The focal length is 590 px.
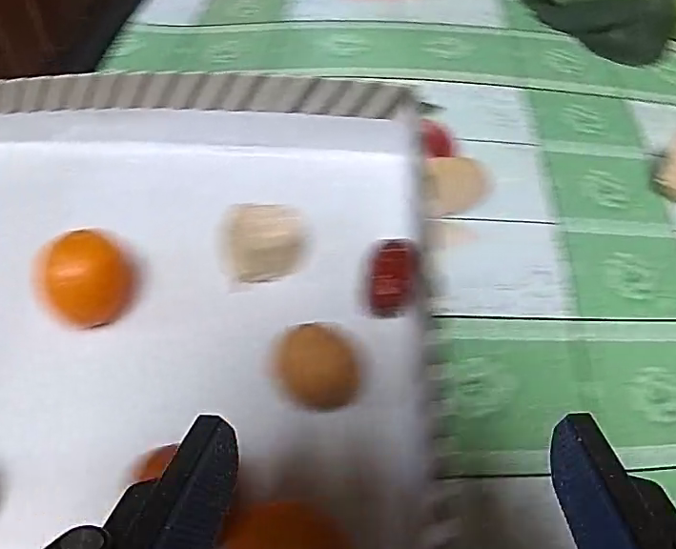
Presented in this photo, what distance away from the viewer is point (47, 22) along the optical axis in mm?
1230

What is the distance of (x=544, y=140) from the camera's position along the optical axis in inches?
10.30

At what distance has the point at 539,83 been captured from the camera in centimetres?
28.8

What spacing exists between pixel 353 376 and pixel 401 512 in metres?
0.043

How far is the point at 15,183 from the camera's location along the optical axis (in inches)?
9.43

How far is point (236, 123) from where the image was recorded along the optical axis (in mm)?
243

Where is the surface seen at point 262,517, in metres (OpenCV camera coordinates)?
(-0.020, 0.062, 0.141)

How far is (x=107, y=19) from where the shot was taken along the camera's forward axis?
0.337m

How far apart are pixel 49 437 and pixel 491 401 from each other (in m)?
0.149

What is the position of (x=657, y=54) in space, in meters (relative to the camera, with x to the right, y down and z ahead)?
(0.192, -0.135, 0.302)

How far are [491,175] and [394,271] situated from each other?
0.265ft

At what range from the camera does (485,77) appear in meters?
0.292

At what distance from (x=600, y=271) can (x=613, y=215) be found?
33 millimetres

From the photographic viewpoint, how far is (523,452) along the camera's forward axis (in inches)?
6.93

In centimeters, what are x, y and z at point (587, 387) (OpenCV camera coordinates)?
(8.6, 4.0, 18.8)

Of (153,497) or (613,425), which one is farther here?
(613,425)

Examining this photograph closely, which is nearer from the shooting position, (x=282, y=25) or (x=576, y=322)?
(x=576, y=322)

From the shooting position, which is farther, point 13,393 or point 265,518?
point 13,393

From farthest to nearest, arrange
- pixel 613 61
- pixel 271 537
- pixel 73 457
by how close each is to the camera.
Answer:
pixel 613 61 → pixel 73 457 → pixel 271 537

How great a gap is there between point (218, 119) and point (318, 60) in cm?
8.9

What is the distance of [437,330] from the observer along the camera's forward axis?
16.3 centimetres

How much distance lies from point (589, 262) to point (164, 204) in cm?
17.4

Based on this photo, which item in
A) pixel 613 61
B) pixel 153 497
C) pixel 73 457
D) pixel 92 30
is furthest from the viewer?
pixel 92 30
